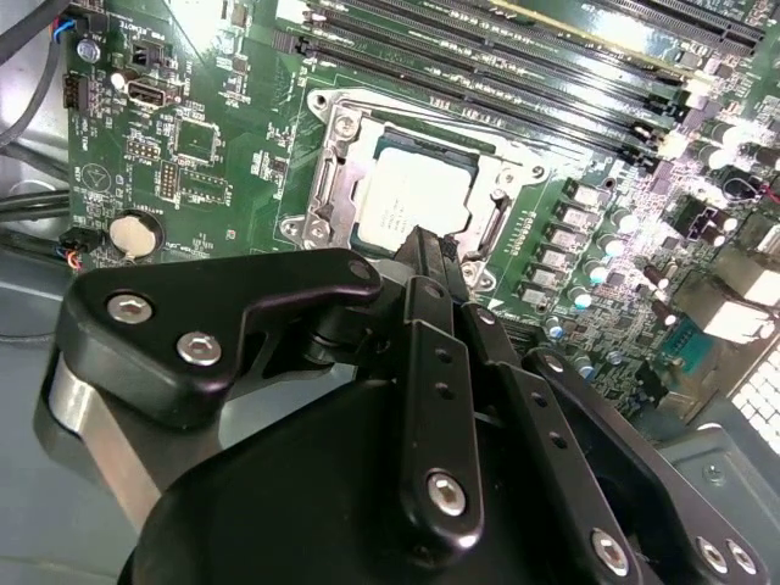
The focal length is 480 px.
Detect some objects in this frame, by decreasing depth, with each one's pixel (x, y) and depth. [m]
1. cylindrical capacitor: [583, 365]; 0.246 m
2. cylindrical capacitor: [553, 328]; 0.232 m
3. cylindrical capacitor: [663, 313]; 0.227 m
4. cylindrical capacitor: [581, 299]; 0.224 m
5. black cable: [49, 211]; 0.222 m
6. black cable: [55, 196]; 0.221 m
7. cylindrical capacitor: [653, 274]; 0.219 m
8. black cable: [55, 168]; 0.218 m
9. cylindrical capacitor: [596, 272]; 0.216 m
10. cylindrical capacitor: [609, 244]; 0.210 m
11. cylindrical capacitor: [712, 235]; 0.206 m
12. cylindrical capacitor: [627, 222]; 0.205 m
13. cylindrical capacitor: [726, 223]; 0.201 m
14. green motherboard: [595, 165]; 0.200 m
15. black cable: [55, 49]; 0.191 m
16. cylindrical capacitor: [729, 135]; 0.187 m
17. black memory slot: [399, 74]; 0.182 m
18. black memory slot: [561, 68]; 0.181 m
19. black memory slot: [356, 31]; 0.174 m

